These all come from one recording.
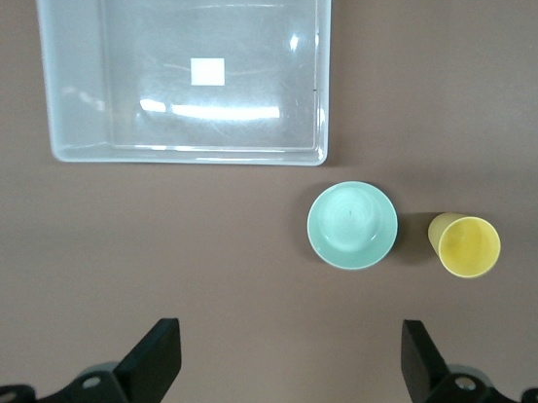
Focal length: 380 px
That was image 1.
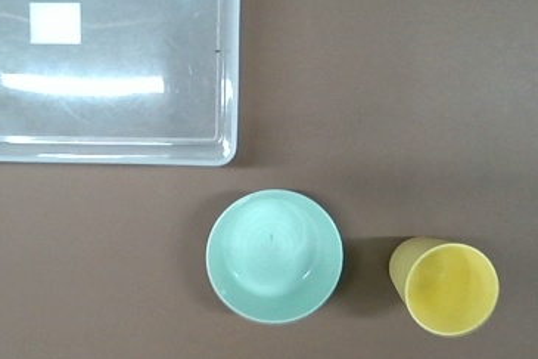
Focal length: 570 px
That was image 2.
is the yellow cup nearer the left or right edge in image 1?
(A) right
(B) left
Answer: A
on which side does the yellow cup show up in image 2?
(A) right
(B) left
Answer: A
